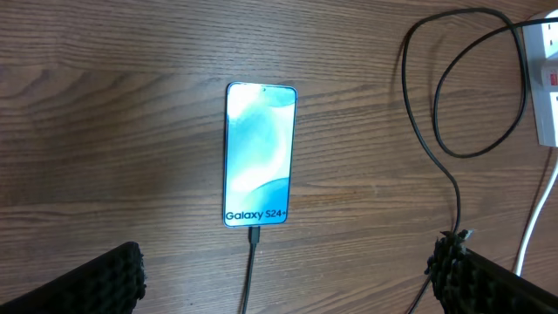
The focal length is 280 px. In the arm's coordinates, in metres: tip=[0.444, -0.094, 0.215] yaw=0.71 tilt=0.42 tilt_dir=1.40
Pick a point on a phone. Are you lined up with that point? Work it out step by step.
Phone: at (260, 104)
Going straight down, the gripper lands at: (210, 150)
Error right in the picture ≈ 0.052 m
Error up in the picture ≈ 0.049 m
Picture right, in the arm's axes = (cos(yaw), sin(yaw)) = (cos(0.71), sin(0.71)) = (0.758, 0.652)
Picture up, in the arm's axes = (-sin(yaw), cos(yaw)) = (-0.652, 0.758)
Move = error right × picture right + error up × picture up = 0.052 × (0.758, 0.652) + 0.049 × (-0.652, 0.758) = (0.007, 0.071) m
Goal = tip + move = (0.444, -0.094) + (0.007, 0.071) = (0.451, -0.023) m
Length of the move = √(0.007² + 0.071²) = 0.071 m
Lined up (within 0.02 m)? 0.071 ≥ 0.02, so no
